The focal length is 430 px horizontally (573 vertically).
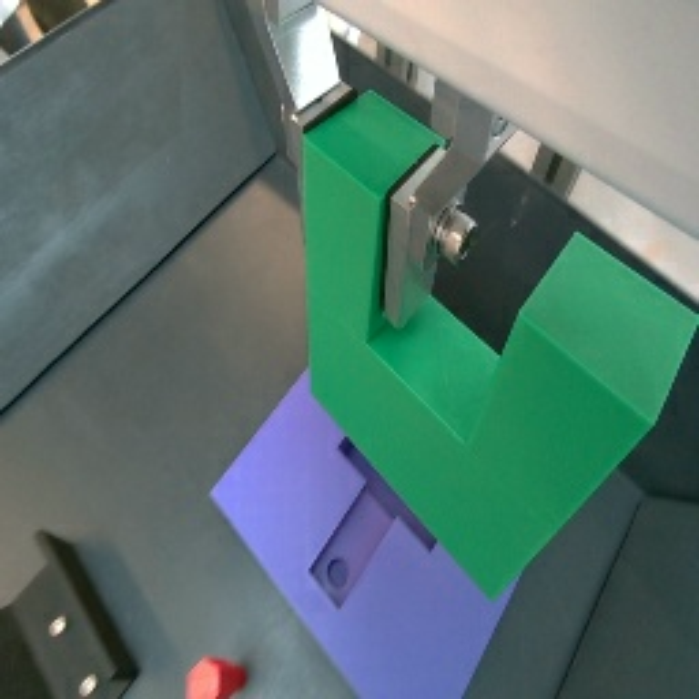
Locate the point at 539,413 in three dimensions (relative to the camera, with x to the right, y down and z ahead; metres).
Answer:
(0.049, 0.012, 0.105)

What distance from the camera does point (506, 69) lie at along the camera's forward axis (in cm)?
6.8

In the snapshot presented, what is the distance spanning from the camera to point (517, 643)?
1.223 feet

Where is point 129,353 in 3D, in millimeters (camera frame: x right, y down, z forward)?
(-242, 4, 484)

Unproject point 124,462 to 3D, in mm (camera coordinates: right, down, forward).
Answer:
(-224, 88, 436)

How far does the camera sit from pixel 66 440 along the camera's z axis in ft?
1.460

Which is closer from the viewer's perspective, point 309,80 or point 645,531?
point 309,80

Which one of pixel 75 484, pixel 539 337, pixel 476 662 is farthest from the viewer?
pixel 75 484

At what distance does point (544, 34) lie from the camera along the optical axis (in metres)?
0.062

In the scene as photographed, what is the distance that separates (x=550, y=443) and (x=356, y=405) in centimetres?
8.3

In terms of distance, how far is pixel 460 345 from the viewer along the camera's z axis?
15.0 cm

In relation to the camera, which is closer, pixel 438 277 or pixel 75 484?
pixel 75 484

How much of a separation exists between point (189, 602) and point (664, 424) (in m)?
0.434

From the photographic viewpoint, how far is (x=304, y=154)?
12.8 cm

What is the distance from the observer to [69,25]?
467mm

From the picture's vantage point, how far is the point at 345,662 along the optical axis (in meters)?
0.322

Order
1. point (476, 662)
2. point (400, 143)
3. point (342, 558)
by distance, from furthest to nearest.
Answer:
point (342, 558)
point (476, 662)
point (400, 143)

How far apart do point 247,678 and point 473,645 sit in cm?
19.2

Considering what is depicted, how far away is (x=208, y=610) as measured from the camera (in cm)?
38.5

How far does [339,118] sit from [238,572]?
1.158ft

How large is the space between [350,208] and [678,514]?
0.421 meters

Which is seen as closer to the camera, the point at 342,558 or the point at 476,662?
the point at 476,662

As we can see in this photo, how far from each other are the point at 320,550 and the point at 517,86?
329mm
